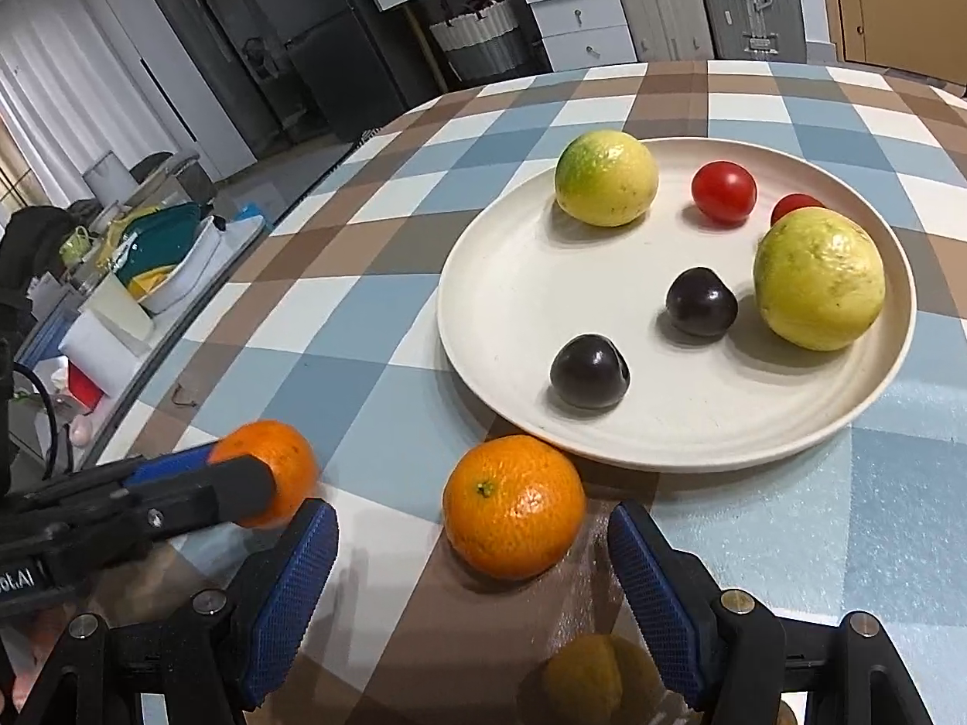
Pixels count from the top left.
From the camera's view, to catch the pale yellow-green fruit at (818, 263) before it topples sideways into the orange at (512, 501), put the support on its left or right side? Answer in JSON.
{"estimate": "left"}

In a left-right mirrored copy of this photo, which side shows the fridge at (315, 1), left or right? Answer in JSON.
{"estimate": "right"}

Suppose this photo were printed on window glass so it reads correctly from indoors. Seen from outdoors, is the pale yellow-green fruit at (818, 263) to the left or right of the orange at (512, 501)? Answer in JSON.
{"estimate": "left"}

